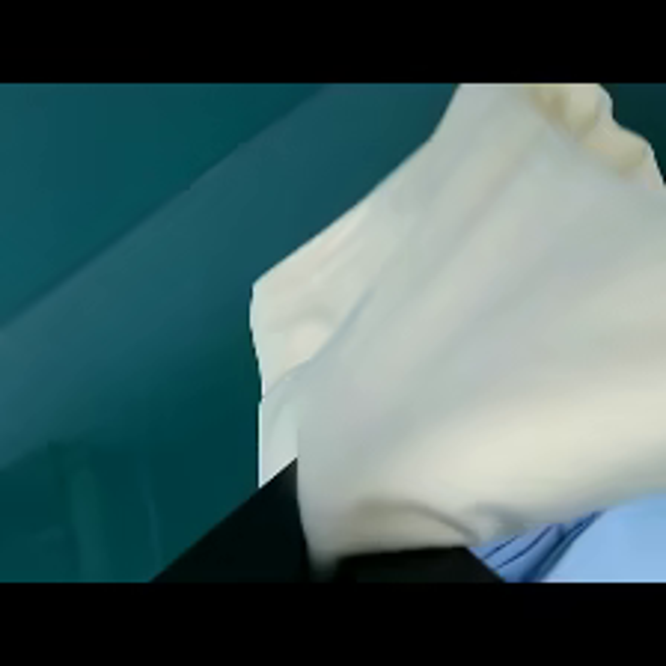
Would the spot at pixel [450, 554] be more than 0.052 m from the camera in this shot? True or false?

True

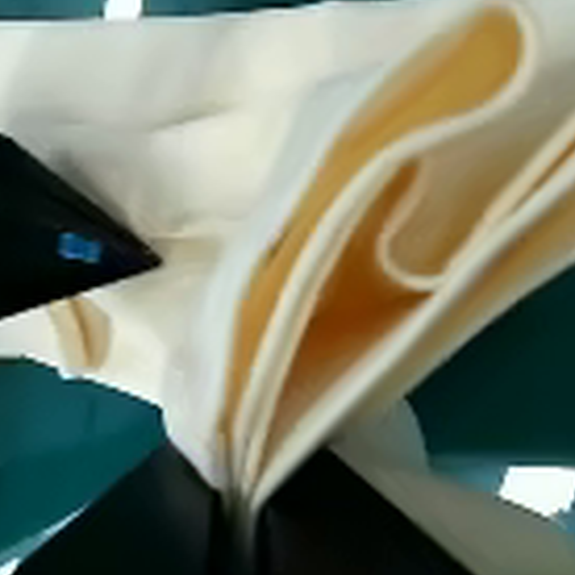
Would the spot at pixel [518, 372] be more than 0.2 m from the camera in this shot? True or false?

True

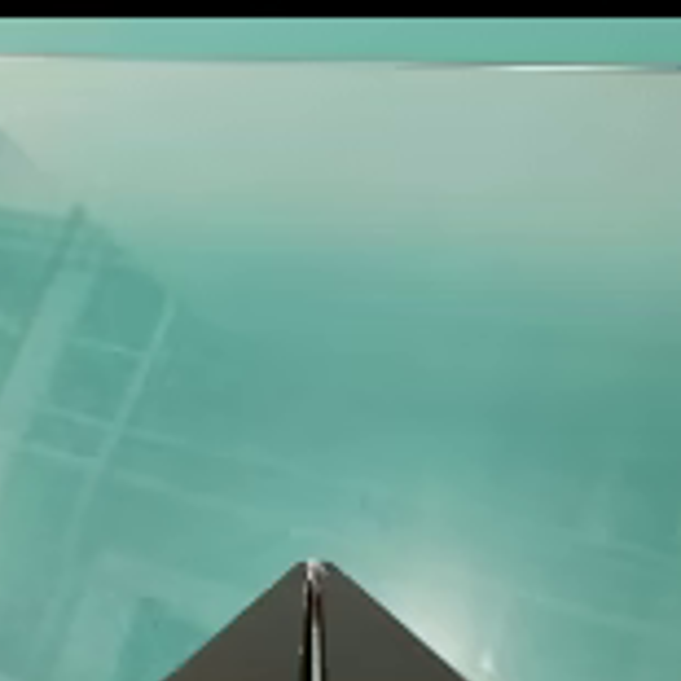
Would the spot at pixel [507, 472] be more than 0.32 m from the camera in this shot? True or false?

True

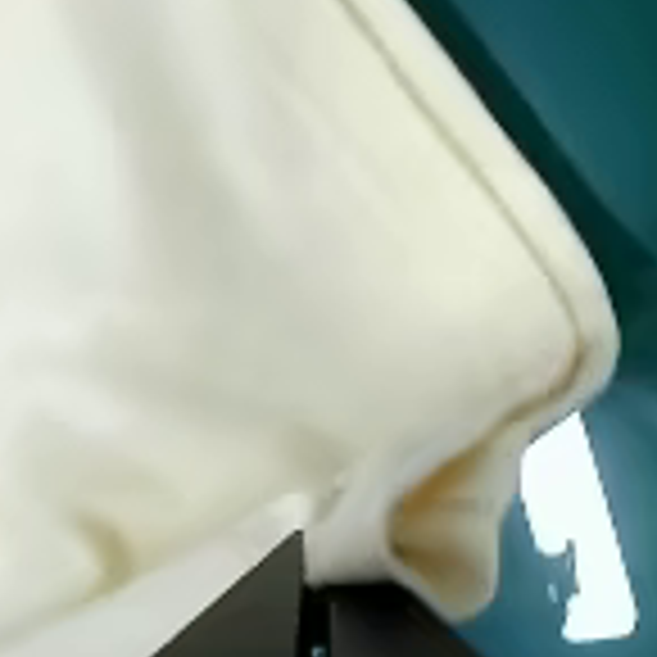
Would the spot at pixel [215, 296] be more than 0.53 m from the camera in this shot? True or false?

False

